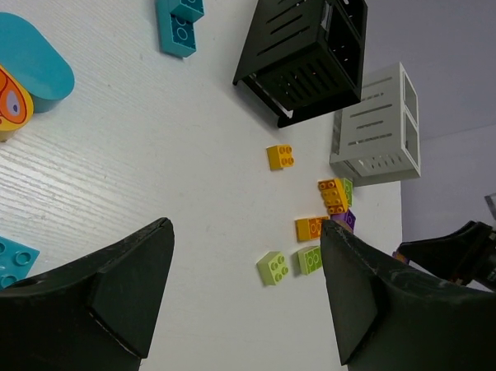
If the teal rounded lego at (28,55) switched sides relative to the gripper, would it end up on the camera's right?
yes
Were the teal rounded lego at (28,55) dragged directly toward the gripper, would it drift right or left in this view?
right
